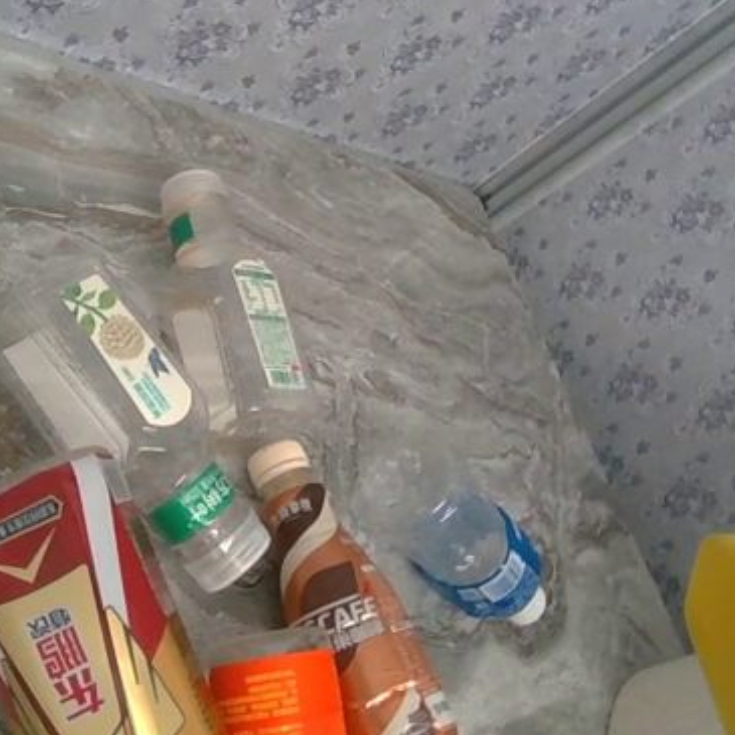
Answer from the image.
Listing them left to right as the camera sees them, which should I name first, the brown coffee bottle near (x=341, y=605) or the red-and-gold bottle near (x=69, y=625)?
The red-and-gold bottle
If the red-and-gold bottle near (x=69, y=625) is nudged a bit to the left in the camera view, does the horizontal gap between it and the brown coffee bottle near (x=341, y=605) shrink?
No
